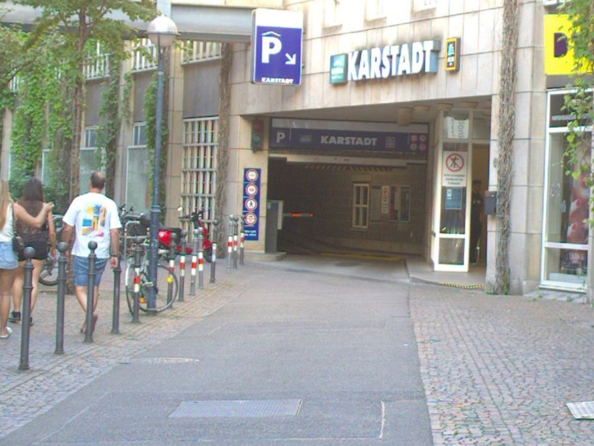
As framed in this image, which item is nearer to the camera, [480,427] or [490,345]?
[480,427]

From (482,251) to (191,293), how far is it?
38.7 ft

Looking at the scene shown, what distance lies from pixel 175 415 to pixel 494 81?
22.7 m

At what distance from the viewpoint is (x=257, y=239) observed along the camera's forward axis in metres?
45.4

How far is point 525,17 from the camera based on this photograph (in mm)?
36269

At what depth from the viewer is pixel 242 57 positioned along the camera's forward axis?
50.7 metres

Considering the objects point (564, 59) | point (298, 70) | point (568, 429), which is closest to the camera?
point (568, 429)

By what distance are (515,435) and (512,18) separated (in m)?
23.4

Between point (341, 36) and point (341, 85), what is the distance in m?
1.00

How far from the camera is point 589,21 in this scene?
30025mm

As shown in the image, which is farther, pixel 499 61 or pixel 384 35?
pixel 384 35

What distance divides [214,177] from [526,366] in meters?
35.1

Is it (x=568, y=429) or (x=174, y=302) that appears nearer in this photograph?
(x=568, y=429)

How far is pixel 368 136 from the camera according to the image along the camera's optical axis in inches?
1981

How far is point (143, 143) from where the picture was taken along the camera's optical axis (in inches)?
2363

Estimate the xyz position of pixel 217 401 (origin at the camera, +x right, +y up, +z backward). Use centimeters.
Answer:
(-59, -132, -1667)

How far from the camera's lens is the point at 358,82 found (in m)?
44.0

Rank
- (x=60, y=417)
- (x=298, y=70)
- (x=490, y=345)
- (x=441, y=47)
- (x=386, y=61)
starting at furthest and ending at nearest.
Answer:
(x=298, y=70) → (x=386, y=61) → (x=441, y=47) → (x=490, y=345) → (x=60, y=417)

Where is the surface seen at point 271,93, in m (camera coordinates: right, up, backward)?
(-0.57, 2.85, -49.46)

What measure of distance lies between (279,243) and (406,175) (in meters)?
6.04

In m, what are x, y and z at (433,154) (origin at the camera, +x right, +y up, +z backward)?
(3.09, 1.53, -50.51)

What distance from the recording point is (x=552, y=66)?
35.5 m

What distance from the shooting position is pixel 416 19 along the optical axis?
41.2m
